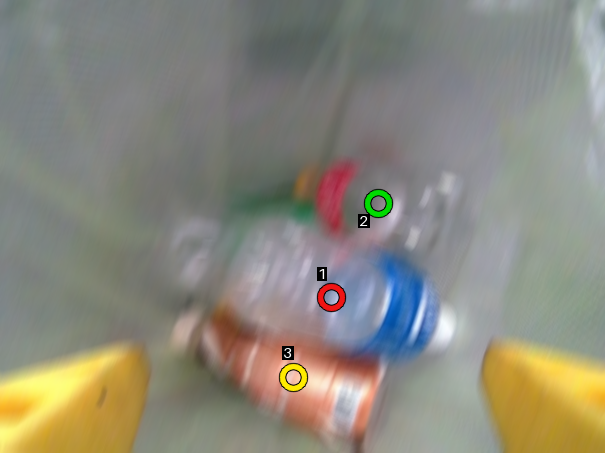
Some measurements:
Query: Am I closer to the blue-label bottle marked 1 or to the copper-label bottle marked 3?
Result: blue-label bottle
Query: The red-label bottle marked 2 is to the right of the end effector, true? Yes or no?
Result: Yes
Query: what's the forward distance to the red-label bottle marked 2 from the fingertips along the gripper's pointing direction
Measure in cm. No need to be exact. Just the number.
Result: 15
